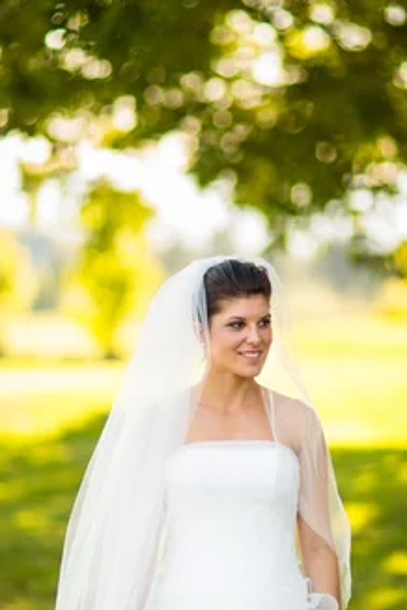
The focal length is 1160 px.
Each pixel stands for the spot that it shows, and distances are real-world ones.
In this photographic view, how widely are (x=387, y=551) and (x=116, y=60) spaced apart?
6.29 m

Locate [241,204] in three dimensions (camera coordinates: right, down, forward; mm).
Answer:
(544, -1435, 16377)

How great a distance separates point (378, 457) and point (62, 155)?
696cm

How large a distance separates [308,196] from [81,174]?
11.0 feet

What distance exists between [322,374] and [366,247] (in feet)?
82.4

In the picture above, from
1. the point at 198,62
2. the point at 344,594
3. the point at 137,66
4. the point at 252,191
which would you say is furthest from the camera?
the point at 252,191

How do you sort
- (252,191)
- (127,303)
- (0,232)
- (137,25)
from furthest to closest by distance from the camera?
(0,232), (127,303), (252,191), (137,25)

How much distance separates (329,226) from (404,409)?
49.8 feet

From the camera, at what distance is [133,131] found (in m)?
15.6

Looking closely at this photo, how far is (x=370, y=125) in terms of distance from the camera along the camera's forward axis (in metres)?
14.0

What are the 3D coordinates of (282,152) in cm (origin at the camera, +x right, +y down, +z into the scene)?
(106, -205, 1539)

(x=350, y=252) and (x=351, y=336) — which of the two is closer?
(x=350, y=252)

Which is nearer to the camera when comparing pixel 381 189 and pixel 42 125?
pixel 42 125

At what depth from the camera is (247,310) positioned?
4.59 meters

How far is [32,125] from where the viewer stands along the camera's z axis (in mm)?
11204

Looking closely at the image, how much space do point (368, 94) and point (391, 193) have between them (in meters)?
3.06

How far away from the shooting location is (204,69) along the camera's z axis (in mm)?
14217

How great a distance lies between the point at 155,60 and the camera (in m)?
10.9

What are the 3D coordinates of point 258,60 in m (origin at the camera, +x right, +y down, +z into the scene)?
(0.82, -3.63, 17.01)

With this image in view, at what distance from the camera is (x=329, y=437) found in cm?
2272

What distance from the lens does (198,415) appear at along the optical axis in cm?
463

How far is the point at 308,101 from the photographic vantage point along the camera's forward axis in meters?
15.3
